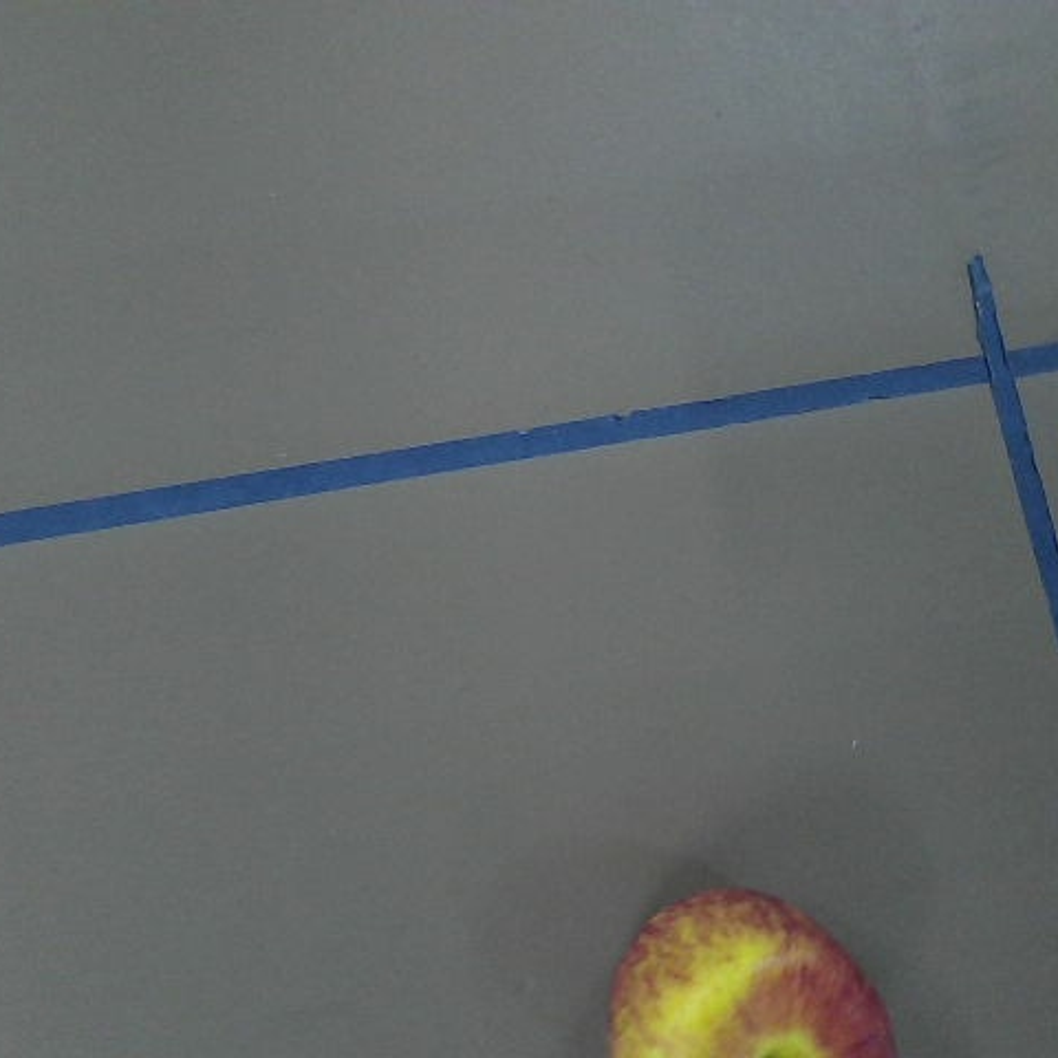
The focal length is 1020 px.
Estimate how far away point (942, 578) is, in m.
0.337
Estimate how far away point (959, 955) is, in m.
0.317
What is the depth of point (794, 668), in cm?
32.6
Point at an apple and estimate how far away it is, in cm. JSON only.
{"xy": [732, 975], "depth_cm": 24.6}
